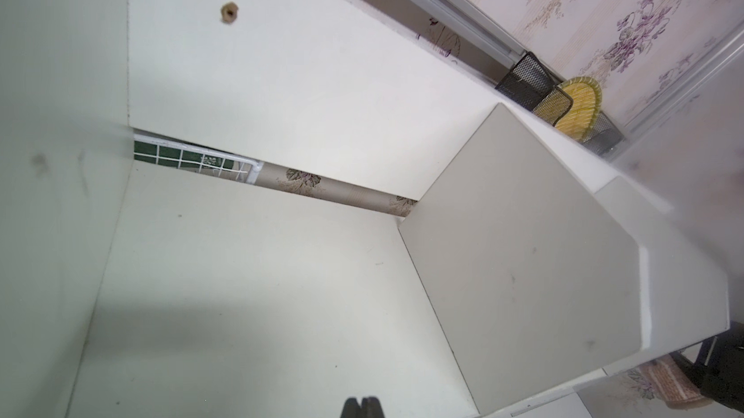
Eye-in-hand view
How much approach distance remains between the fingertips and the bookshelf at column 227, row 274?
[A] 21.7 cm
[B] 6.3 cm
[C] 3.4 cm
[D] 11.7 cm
[B] 6.3 cm
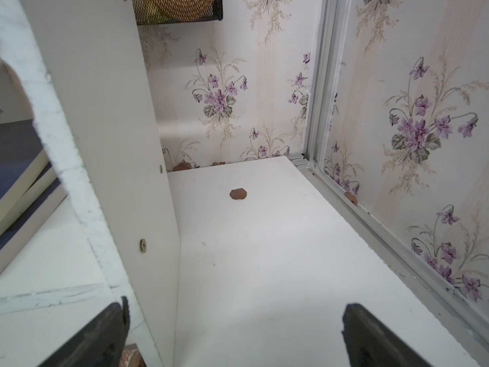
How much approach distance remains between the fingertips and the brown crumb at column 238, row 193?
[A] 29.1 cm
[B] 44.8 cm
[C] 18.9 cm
[A] 29.1 cm
